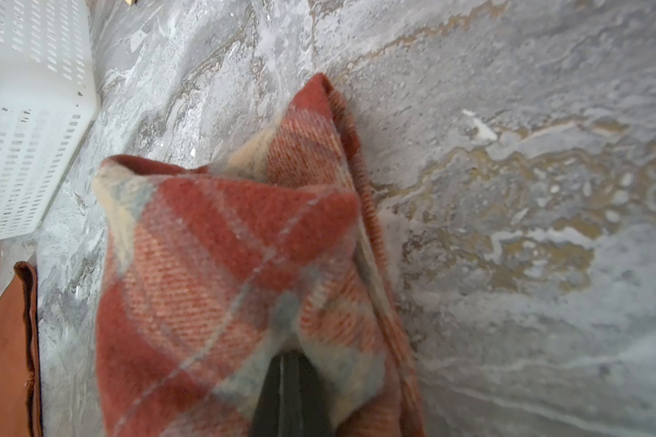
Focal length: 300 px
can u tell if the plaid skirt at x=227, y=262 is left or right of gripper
left
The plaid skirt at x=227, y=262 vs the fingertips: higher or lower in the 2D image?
In the 2D image, the plaid skirt at x=227, y=262 appears higher than the fingertips.
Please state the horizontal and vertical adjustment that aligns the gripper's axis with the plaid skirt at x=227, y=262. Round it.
It's 0.02 metres to the left and 0.03 metres up in the gripper's frame.
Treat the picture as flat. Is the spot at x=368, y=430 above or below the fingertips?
The spot at x=368, y=430 appears below the fingertips in the picture.
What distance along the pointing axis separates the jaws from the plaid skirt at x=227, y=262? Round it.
I'd say 0.01 metres.
